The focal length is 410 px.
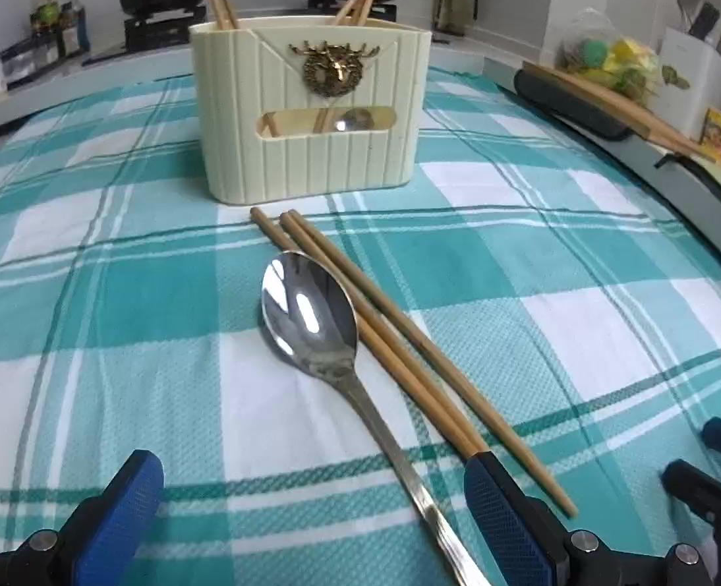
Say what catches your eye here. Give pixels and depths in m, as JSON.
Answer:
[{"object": "cream ribbed utensil holder", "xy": [315, 113], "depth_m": 0.243}, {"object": "teal-and-white checked tablecloth", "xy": [18, 304], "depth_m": 0.181}, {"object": "shiny stainless-steel spoon", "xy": [315, 330], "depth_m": 0.170}]

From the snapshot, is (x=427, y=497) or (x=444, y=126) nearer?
(x=427, y=497)

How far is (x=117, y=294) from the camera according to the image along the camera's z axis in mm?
194

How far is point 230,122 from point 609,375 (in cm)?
26.2

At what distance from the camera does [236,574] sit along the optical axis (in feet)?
0.34

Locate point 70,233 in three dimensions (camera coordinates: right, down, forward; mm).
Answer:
(-203, -49, 235)

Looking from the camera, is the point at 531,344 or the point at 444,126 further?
the point at 444,126

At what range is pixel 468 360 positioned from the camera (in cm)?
18.7

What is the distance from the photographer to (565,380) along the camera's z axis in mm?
183

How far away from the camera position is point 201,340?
0.18 metres

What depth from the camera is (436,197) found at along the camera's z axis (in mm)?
303

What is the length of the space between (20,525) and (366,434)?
14.7 centimetres

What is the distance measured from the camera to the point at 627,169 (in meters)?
0.46

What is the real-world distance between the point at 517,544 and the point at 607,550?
2.2cm

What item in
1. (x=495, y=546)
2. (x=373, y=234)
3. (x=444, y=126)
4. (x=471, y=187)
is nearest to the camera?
(x=495, y=546)

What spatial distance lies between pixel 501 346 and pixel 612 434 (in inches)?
2.88

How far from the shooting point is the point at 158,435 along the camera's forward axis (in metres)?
0.14

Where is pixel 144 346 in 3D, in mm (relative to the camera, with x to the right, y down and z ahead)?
(-101, 23, 170)
